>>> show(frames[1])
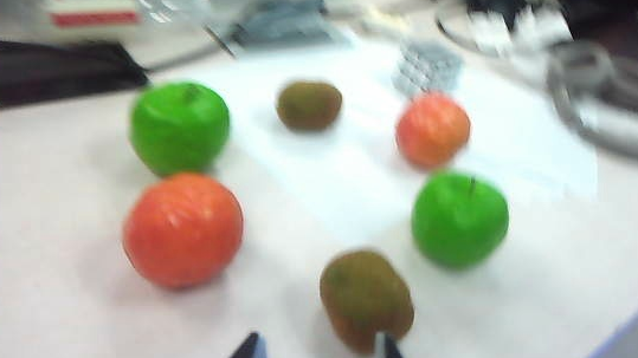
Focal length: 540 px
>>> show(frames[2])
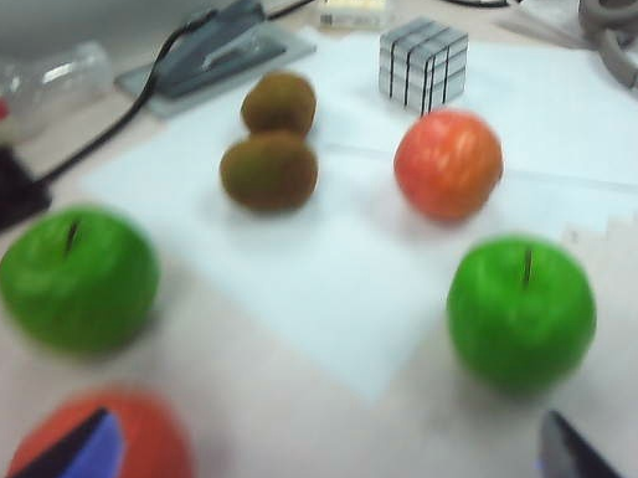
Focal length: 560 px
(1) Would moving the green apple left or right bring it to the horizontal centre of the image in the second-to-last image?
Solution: Left.
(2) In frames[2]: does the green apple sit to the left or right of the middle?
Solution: Left.
